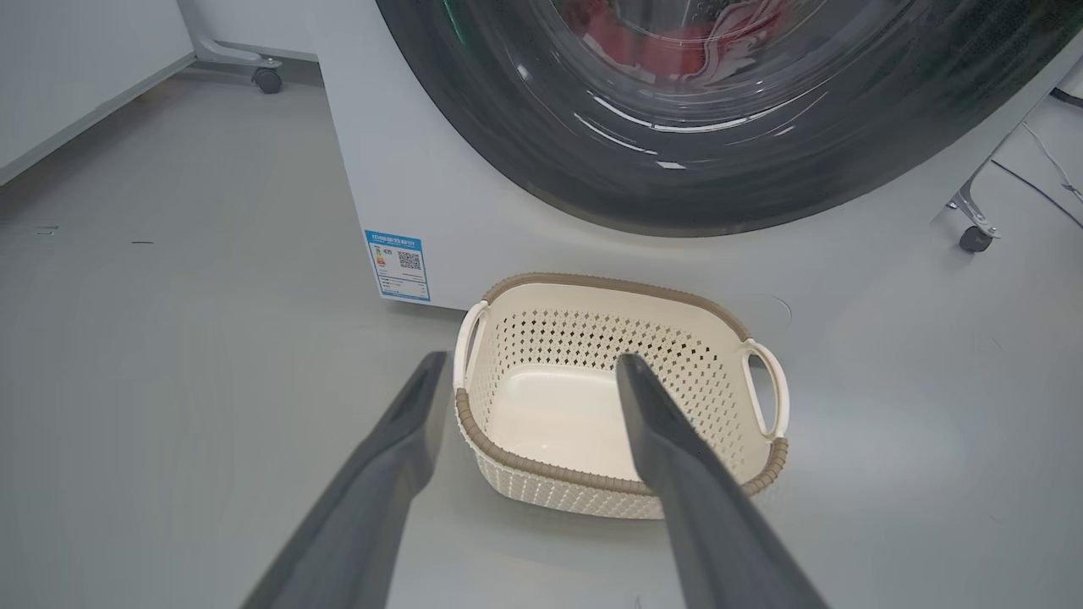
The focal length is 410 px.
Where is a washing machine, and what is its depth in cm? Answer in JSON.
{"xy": [712, 149], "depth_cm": 31.1}
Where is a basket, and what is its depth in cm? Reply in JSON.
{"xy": [546, 332], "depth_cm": 46.1}
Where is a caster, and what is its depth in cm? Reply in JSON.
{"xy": [265, 77], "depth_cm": 78.7}
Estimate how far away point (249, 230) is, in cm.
58.7
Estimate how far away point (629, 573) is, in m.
0.369
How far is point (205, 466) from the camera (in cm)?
38.4
